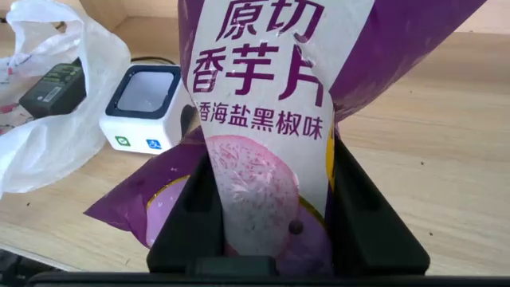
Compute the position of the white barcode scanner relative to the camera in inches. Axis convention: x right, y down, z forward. [-5.0, -1.2, 12.3]
